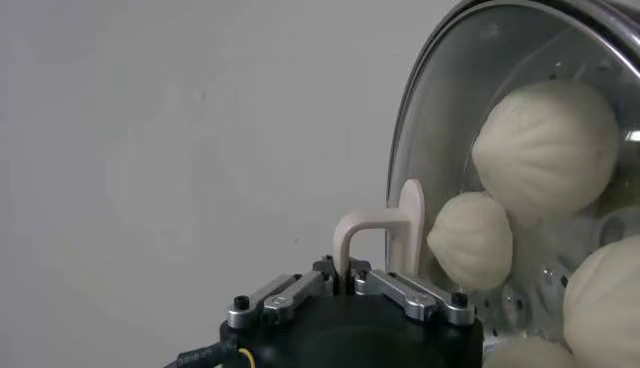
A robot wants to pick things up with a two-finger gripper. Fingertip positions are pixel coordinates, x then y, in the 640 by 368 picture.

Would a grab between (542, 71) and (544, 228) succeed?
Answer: Yes

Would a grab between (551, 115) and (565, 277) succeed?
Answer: No

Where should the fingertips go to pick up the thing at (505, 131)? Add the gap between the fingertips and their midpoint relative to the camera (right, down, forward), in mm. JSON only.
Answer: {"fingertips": [[542, 228], [544, 70]], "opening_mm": 89, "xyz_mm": [126, -22, 185]}

